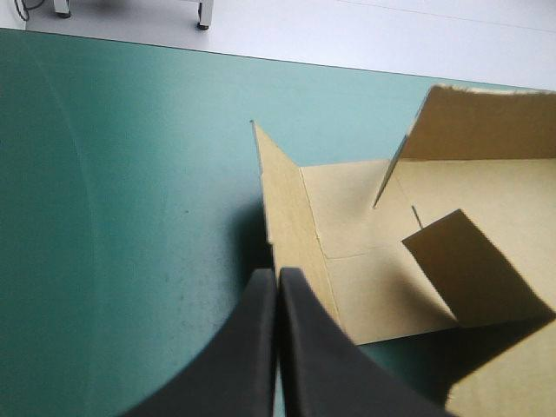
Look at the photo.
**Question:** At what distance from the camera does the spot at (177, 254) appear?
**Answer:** About 0.374m

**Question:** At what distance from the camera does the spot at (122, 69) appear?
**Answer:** About 0.499m

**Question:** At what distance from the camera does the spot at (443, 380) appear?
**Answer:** About 0.361m

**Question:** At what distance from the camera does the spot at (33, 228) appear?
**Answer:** About 0.358m

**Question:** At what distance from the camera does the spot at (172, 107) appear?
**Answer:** About 0.482m

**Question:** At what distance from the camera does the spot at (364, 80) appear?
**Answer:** About 0.602m

